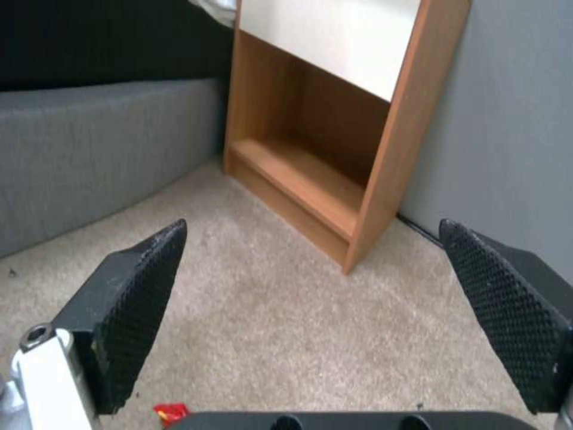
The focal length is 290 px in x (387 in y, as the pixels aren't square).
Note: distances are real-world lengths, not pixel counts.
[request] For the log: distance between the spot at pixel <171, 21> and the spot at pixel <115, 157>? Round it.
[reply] 22 centimetres
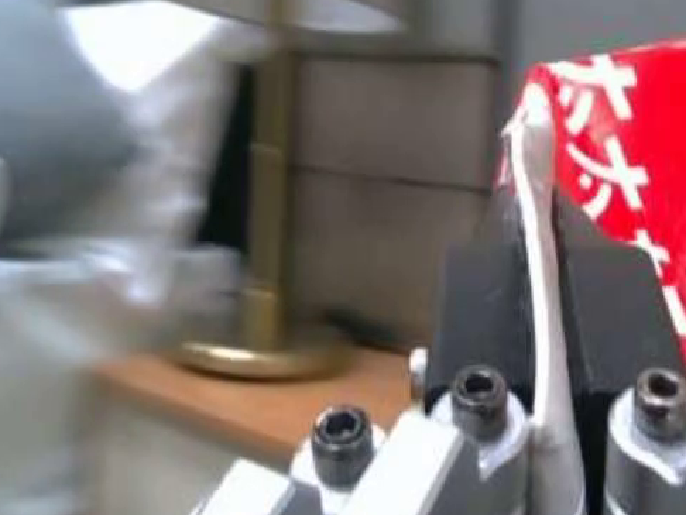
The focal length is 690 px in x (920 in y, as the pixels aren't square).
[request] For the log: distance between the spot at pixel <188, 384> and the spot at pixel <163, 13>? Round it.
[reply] 49 centimetres
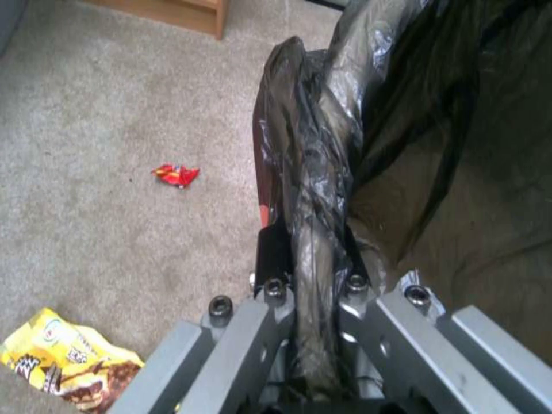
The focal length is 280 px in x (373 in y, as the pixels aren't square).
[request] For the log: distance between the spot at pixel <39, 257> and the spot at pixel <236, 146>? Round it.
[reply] 35 centimetres
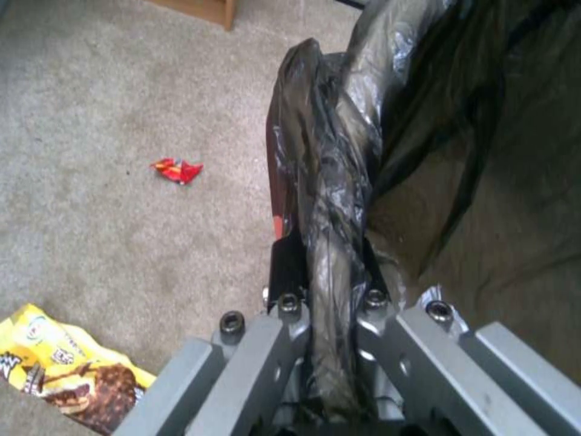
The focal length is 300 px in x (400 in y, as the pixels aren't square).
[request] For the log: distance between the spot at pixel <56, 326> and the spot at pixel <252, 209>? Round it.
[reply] 29 centimetres
